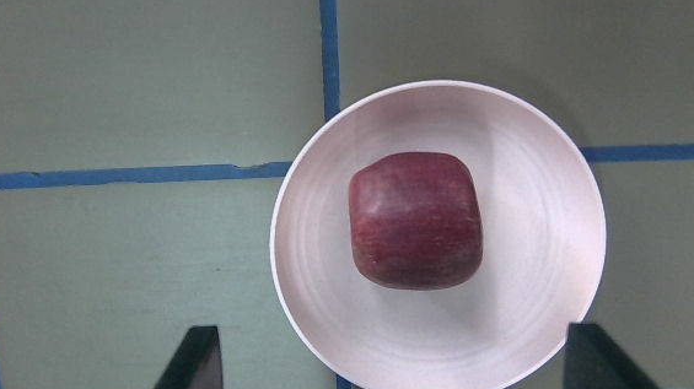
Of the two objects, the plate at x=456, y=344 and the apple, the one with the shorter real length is the apple.
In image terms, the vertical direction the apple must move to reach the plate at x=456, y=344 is down.
